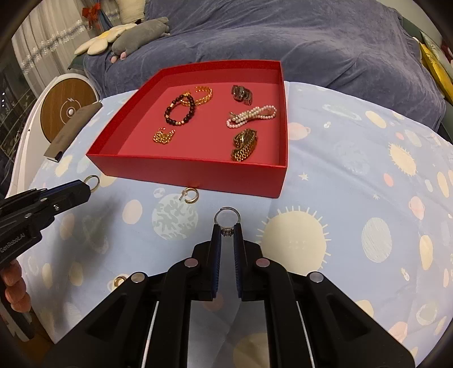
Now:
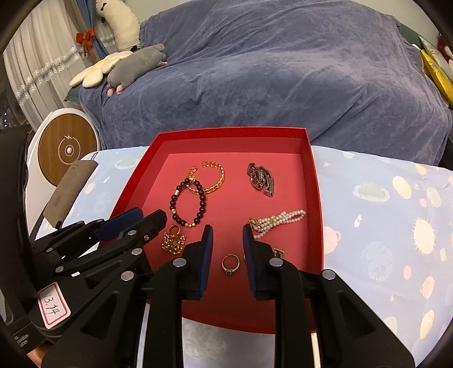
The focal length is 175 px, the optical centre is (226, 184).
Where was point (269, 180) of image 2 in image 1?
[249, 94]
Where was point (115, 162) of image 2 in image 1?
[119, 100]
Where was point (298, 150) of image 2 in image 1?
[275, 80]
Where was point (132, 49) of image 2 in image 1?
[136, 22]
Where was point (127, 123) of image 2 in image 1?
[128, 86]
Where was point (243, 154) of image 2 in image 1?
[229, 83]
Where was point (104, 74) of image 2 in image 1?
[109, 43]
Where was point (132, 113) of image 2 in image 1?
[134, 76]
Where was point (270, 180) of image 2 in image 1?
[249, 94]
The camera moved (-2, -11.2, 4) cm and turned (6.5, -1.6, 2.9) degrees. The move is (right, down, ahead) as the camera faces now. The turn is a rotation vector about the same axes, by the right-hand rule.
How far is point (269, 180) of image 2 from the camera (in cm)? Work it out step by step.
In image 1: (249, 94)
Lens distortion: too large to triangulate
Depth ≈ 22.3 cm
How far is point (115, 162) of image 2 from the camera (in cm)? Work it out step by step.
In image 1: (119, 100)
Lens distortion: too large to triangulate
Depth ≈ 34.6 cm
